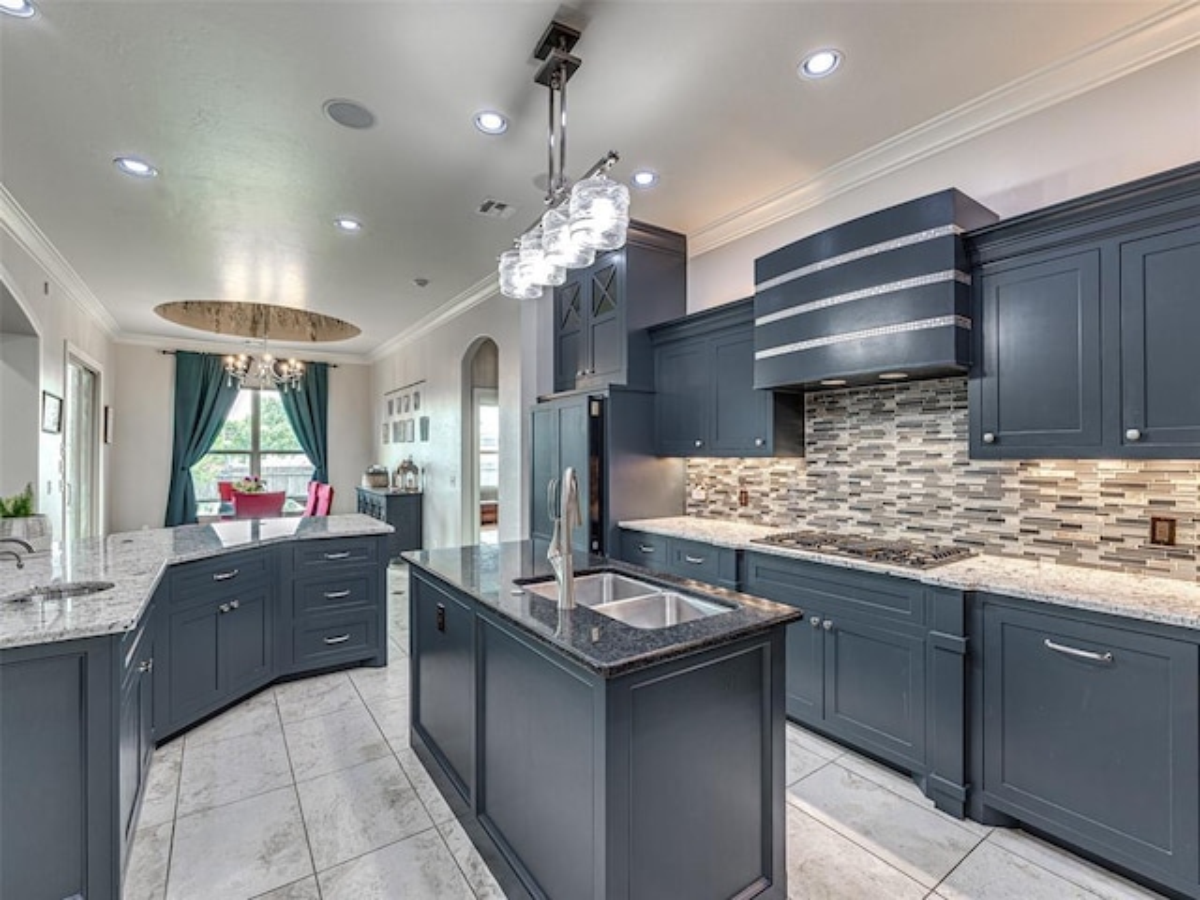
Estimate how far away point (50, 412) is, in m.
4.391
